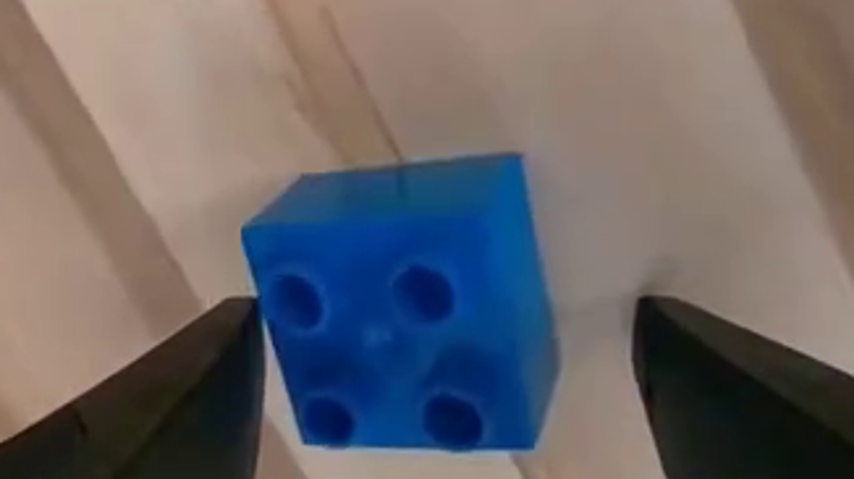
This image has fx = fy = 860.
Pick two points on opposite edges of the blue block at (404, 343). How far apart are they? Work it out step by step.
Real size ≈ 3.4 cm
Opposite edges: (386, 169), (416, 445)
Size in the image = sqrt((416 - 386)^2 + (445 - 169)^2) = 278 px
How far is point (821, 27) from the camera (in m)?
0.094
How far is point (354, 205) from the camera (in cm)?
10.0
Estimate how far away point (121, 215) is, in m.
0.138
